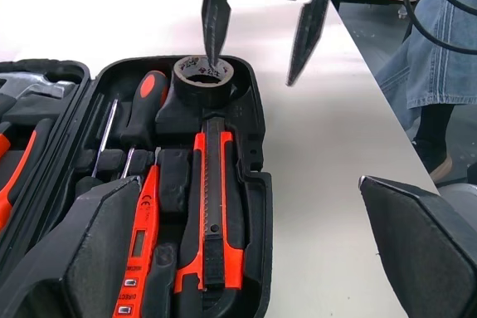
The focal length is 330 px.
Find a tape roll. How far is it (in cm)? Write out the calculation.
Pixel: (201, 85)
Edge pixels: (174, 78), (231, 85)
Apparent size = √((231 - 174)² + (85 - 78)²) = 57 px
Real size ≈ 4.7 cm
Depth = focal length × real size / apparent size = 330 × 4.7 / 57 = 27.2 cm
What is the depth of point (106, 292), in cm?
7.4
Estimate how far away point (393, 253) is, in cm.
8.4
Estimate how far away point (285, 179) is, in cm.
24.1
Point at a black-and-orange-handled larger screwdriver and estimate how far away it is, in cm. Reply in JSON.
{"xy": [209, 280], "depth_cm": 17.5}
